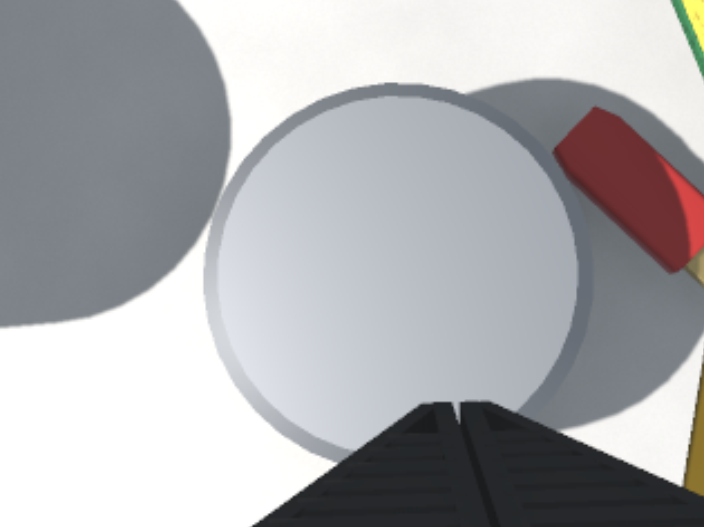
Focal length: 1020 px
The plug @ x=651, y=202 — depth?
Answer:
about 0.241 m
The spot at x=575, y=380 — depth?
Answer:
about 0.247 m
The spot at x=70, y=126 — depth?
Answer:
about 0.264 m
